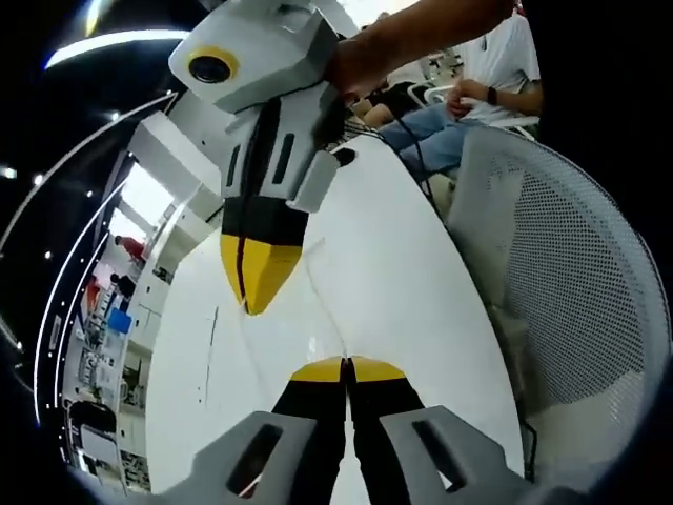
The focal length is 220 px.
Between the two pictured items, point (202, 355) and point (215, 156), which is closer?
point (202, 355)

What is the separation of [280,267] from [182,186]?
4404 millimetres

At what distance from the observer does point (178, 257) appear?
8.103ft

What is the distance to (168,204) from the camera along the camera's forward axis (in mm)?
3820

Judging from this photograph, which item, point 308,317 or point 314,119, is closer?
point 314,119

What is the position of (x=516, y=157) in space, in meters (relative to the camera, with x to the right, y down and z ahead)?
(0.180, -0.099, 0.163)

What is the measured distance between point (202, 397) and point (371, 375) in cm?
54.1

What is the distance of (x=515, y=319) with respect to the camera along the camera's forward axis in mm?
201

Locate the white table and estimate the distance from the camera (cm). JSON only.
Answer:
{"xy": [410, 264], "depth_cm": 32.4}

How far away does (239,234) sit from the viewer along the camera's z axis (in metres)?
0.120

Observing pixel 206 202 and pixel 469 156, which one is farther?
pixel 206 202

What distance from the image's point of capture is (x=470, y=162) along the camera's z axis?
23.0 centimetres

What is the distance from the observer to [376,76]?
0.407 ft

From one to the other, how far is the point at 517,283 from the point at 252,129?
0.968 feet

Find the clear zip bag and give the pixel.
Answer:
(315,316)

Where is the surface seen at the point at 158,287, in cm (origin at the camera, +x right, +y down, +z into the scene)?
(-198.2, 37.1, 175.7)

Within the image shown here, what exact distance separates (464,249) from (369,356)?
20.4 cm

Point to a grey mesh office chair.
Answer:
(568, 284)

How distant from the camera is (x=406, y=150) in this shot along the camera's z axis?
30.43 inches

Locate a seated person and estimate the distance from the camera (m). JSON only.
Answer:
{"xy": [464, 105], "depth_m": 0.633}

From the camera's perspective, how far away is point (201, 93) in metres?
0.082
